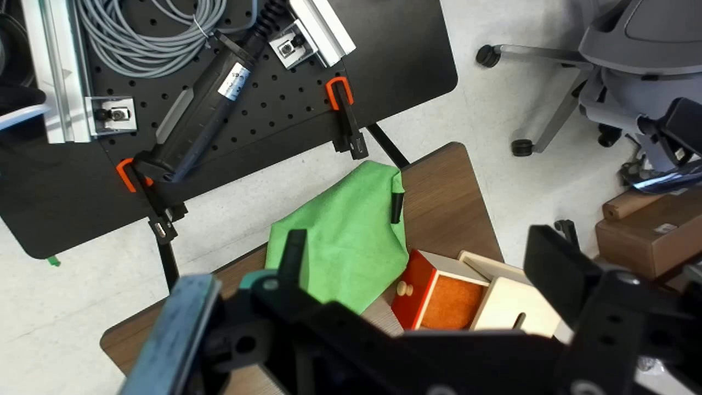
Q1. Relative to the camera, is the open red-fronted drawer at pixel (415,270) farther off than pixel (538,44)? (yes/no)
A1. no

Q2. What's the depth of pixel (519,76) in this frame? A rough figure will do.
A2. Looks like 135 cm.

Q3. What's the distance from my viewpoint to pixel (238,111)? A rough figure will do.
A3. It's about 52 cm away.

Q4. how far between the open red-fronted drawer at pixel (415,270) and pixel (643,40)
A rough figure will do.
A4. Best guess: 78 cm.

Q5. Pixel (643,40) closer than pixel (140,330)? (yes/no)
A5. no

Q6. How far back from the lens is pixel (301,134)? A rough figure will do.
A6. It's 56 cm away.

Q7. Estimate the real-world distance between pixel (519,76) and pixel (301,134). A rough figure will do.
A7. roughly 106 cm

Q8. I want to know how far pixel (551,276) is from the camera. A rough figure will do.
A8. Approximately 14 cm.

